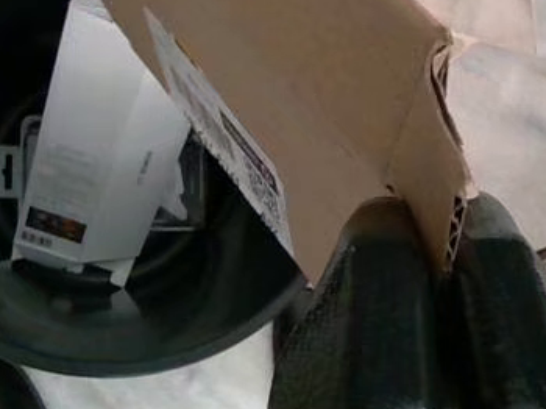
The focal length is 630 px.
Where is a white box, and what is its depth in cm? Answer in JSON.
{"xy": [89, 161], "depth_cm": 49.8}
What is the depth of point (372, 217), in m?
0.08
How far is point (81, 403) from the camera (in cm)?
59.4
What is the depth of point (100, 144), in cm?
48.9
